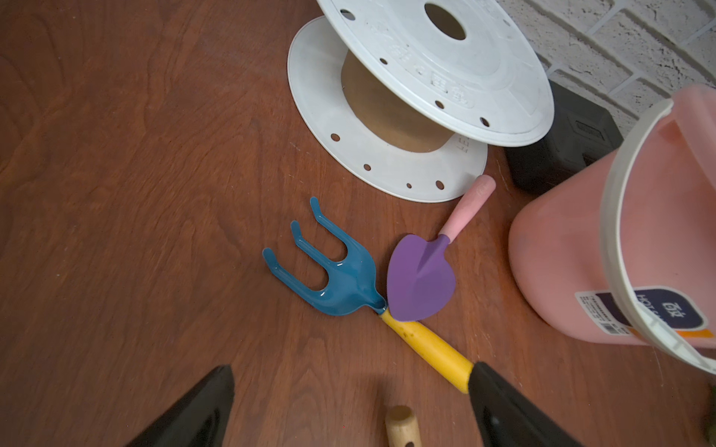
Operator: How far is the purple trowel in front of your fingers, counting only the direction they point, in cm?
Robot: About 14.0cm
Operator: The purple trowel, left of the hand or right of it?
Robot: Right
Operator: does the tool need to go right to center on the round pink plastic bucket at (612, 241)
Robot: Yes
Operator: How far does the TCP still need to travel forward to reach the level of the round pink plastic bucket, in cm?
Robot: About 10.1cm
